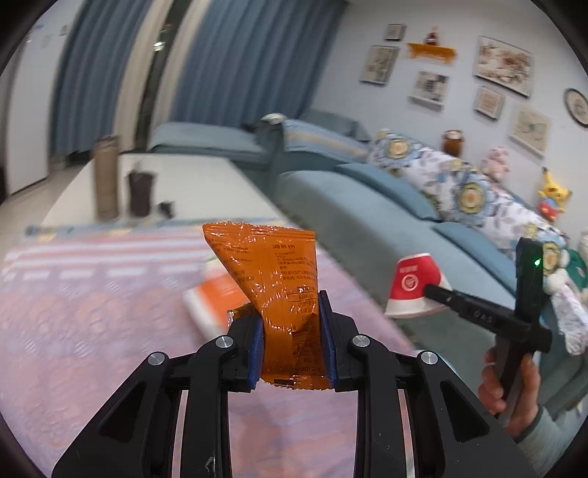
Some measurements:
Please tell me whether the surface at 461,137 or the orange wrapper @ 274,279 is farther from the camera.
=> Looks like the surface at 461,137.
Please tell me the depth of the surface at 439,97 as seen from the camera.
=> Looks like 115.6 cm.
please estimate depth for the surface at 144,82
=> About 129.8 cm from the camera.
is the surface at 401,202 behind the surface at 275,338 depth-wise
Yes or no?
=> yes
